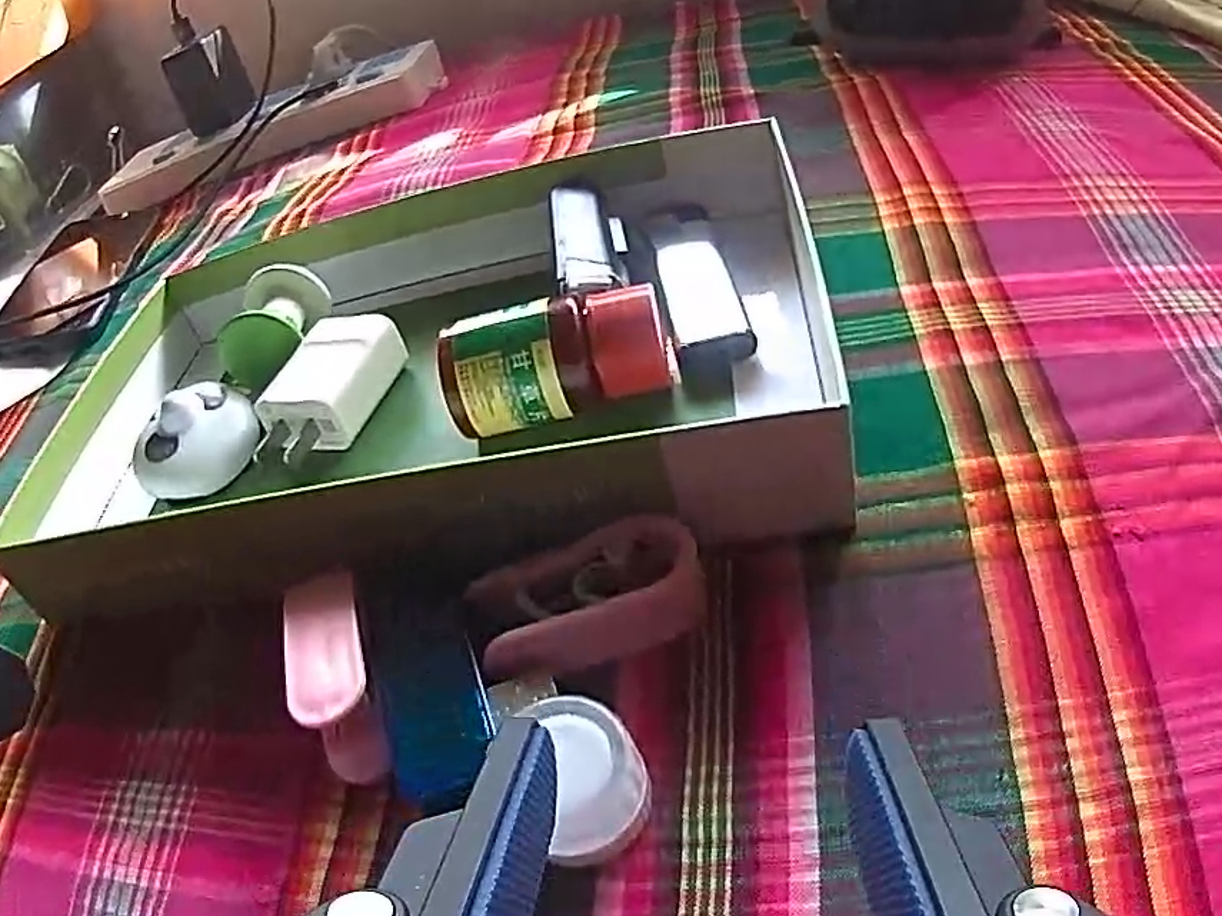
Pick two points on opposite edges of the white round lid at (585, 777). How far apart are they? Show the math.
Actual span ≈ 3.0 cm
Opposite edges: (558, 695), (612, 855)
Span in the image = √((612 − 558)² + (855 − 695)²) = 169 px
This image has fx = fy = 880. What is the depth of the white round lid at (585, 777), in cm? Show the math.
Distance from the camera = focal length × actual span / span in the image = 880 × 3.0 / 169 = 15.6 cm
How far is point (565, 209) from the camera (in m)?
0.256
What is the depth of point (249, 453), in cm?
24.4
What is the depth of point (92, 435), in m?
0.245
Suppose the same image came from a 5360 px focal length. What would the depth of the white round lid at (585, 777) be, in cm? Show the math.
Distance from the camera = focal length × actual span / span in the image = 5360 × 3.0 / 169 = 95.1 cm
